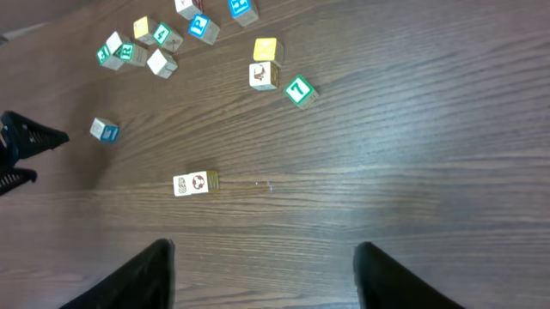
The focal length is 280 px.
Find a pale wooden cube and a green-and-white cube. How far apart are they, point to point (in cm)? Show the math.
Pale wooden cube: at (262, 71), depth ≈ 36.8 cm
Green-and-white cube: at (168, 39), depth ≈ 43.8 cm
Gap in the image plane ≈ 16.7 cm
Depth gap = 43.8 - 36.8 = 7.0 cm
Total distance = √(gap in the image plane² + depth gap²) = √(16.7² + 7.0²) = 18.1 cm
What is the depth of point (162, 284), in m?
0.079
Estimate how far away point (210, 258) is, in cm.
42.3
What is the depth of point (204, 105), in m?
0.439
